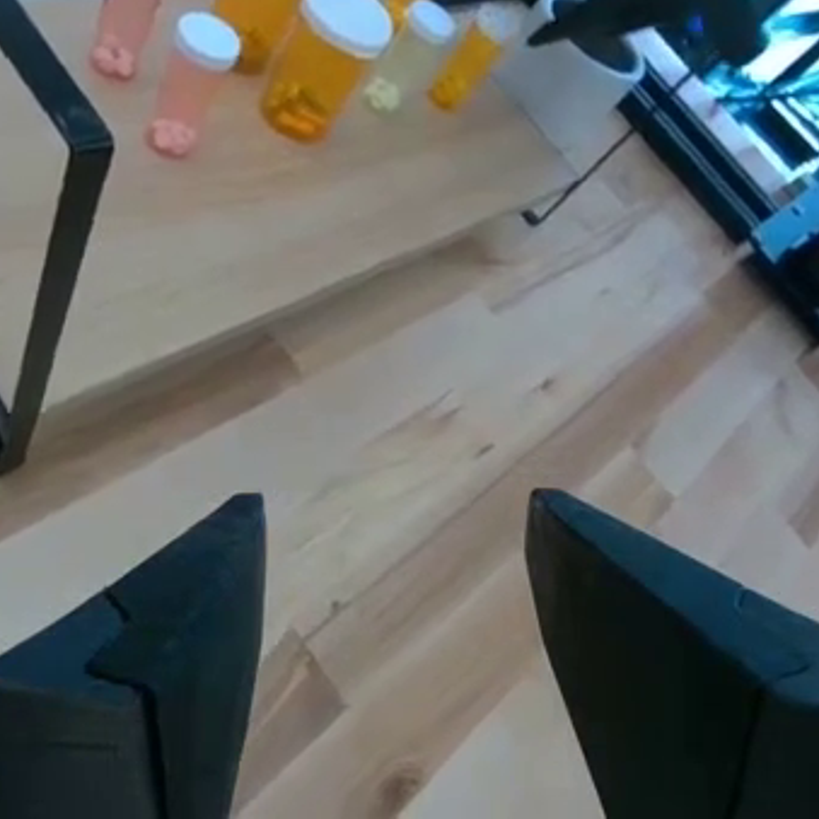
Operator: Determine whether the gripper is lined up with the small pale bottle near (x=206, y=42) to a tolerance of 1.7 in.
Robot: No.
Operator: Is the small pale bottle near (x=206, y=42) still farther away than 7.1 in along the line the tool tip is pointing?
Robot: Yes.
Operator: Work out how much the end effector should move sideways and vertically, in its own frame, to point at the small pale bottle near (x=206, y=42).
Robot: Left by 2.3 in; up by 3.2 in.
